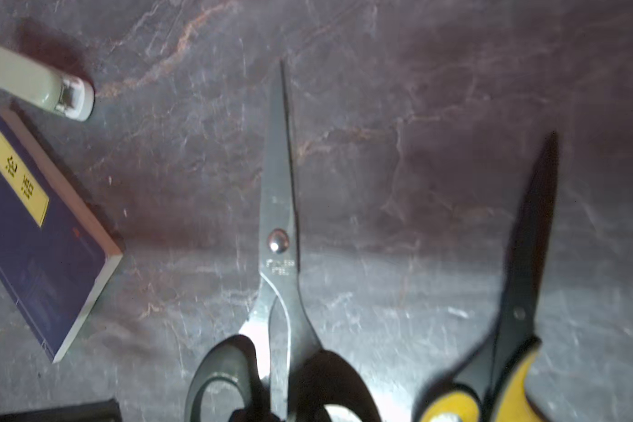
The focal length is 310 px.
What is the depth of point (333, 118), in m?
0.174
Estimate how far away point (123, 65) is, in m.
0.233
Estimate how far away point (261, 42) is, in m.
0.188
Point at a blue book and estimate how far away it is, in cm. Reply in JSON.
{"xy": [34, 229], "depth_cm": 27.4}
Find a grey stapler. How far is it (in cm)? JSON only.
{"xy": [30, 78], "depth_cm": 22.1}
